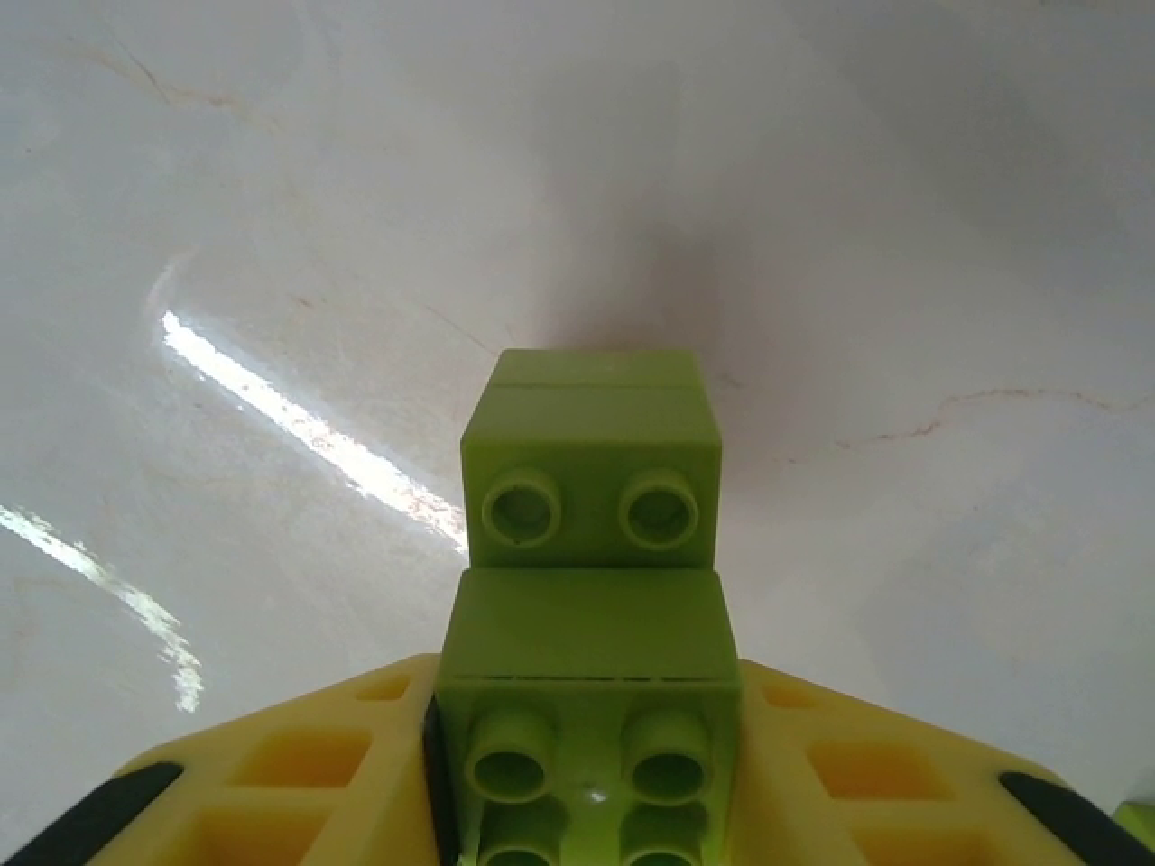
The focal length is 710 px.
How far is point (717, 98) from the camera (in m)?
0.14
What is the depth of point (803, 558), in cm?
17.7
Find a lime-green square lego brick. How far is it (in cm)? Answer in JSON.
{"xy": [583, 477], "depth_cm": 8.8}
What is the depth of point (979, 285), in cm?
14.9
